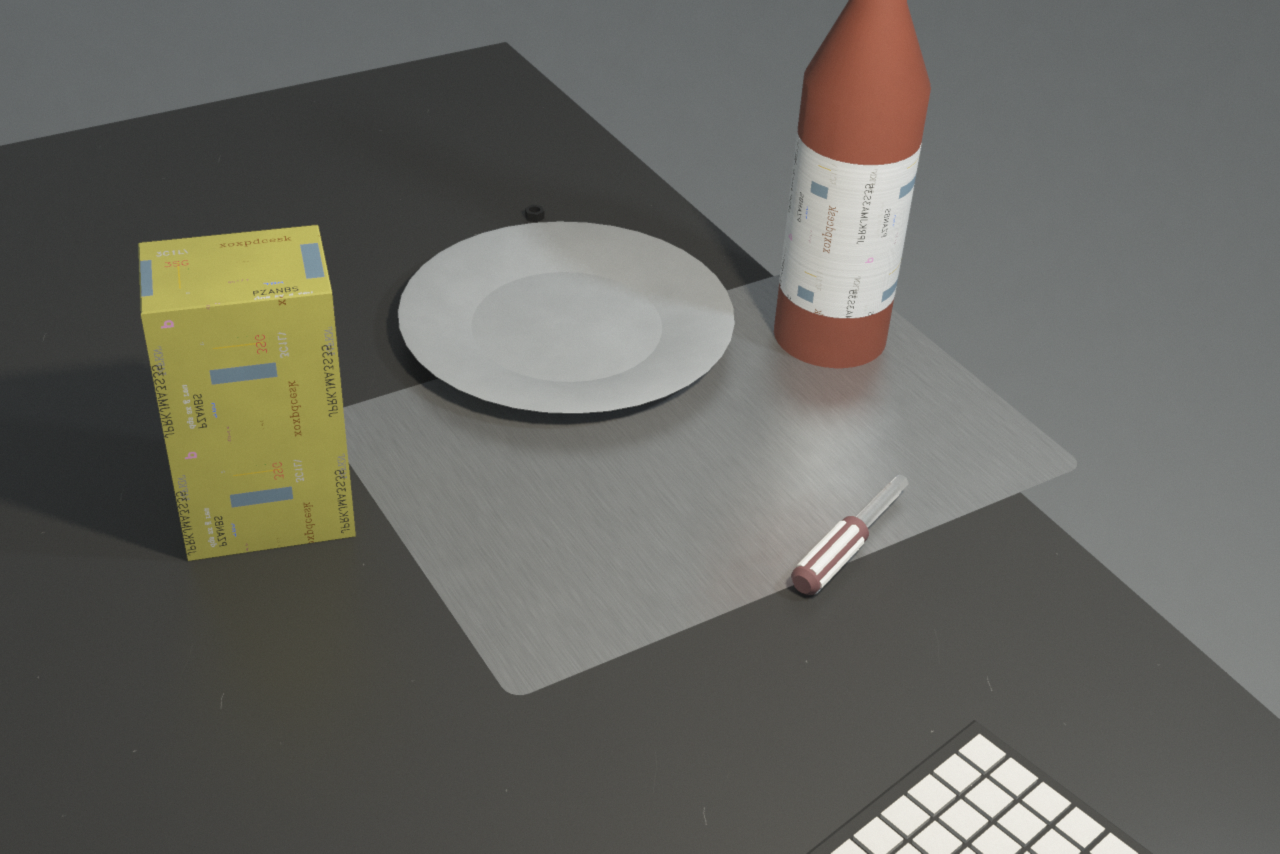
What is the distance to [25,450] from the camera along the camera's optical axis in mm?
916

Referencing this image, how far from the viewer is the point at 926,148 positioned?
2.58 meters

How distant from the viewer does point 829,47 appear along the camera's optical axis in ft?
2.97

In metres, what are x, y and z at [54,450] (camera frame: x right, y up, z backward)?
(-0.346, -0.014, -0.917)

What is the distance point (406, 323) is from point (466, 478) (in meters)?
0.14

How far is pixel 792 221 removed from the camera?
975 mm

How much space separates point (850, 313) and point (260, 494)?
1.269 feet

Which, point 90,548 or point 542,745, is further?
point 90,548

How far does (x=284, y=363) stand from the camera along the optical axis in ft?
2.58

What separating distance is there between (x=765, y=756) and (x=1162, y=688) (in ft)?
0.71

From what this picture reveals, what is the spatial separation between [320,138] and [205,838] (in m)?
0.66

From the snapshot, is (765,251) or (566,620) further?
(765,251)

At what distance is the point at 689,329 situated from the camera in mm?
1024

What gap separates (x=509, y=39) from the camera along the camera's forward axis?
2834 mm

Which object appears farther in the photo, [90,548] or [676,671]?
[90,548]

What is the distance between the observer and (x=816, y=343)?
100.5 cm

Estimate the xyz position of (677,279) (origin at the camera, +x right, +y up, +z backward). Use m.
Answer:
(0.026, 0.101, -1.067)
